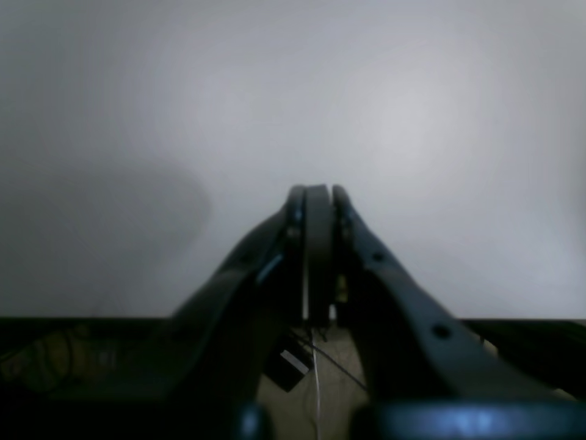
**Question:** Tell me how far into the scene pixel (121,32) sits, measured from the camera. Use centimeters.
**Answer:** Approximately 18cm.

**Question:** What's the camera's distance to pixel (453,131)? Use centimeters.
**Answer:** Approximately 16cm.

**Question:** Guess how far pixel (72,83) is from the lens. Use centimeters.
**Answer:** Approximately 18cm.

**Question:** the depth at pixel (159,261)? Use centimeters.
**Answer:** Approximately 17cm.

**Question:** So is pixel (35,242) further from the camera than 30cm, would you say?
**Answer:** No.

